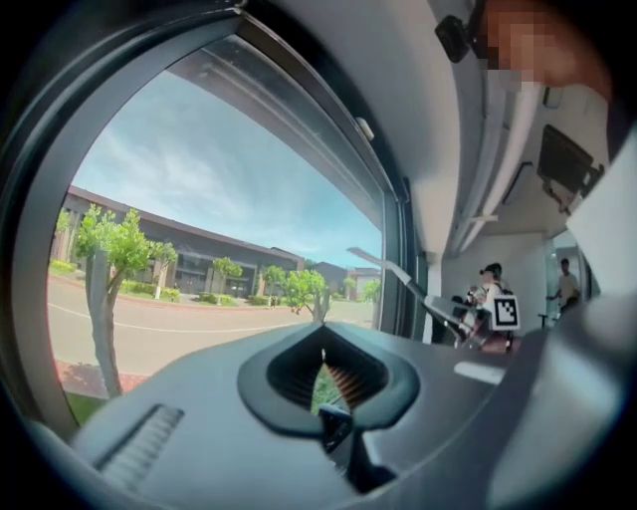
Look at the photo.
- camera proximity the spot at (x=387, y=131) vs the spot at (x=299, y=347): The spot at (x=299, y=347).
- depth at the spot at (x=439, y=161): 43.2 centimetres.
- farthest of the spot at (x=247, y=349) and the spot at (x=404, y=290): The spot at (x=404, y=290).
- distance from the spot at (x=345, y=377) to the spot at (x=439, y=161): 70.9 centimetres.
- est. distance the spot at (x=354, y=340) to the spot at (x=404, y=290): 54.2 centimetres.
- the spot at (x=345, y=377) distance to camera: 8.2 centimetres.
